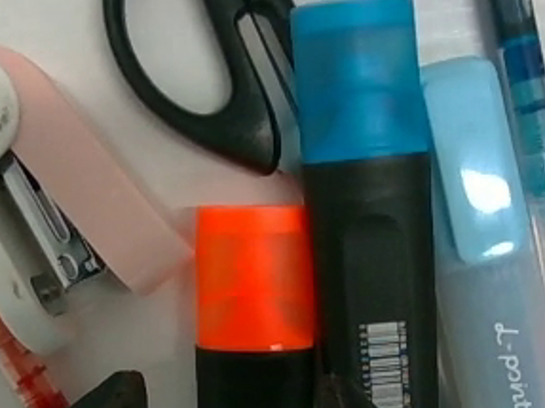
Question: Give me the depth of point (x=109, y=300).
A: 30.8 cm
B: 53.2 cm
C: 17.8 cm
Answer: C: 17.8 cm

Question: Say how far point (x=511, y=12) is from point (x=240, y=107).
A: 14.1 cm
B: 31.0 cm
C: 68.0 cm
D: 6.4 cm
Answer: D: 6.4 cm

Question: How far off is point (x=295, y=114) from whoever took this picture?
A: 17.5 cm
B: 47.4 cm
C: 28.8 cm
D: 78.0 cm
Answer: A: 17.5 cm

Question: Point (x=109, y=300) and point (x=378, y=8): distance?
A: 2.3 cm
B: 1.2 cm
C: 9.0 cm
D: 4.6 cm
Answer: C: 9.0 cm

